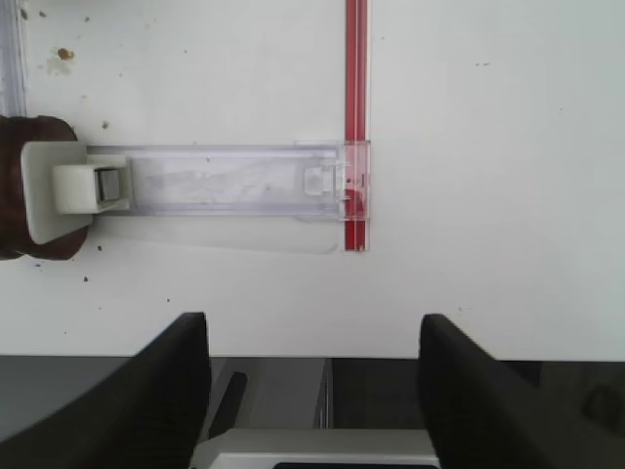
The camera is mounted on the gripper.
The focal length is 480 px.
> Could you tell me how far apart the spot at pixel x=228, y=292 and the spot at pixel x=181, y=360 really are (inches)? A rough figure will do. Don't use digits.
six inches
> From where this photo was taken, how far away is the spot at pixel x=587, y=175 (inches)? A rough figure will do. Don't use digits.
nine inches
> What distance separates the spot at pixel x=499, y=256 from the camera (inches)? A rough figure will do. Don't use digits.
nine inches
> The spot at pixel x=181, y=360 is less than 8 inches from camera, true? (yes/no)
yes
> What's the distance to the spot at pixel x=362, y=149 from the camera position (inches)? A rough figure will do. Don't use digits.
nine inches
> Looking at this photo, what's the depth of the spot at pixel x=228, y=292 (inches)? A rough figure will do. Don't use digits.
ten inches
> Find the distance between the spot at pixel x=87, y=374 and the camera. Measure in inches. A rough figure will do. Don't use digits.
eleven inches
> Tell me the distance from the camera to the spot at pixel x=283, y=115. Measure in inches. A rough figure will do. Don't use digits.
nine inches
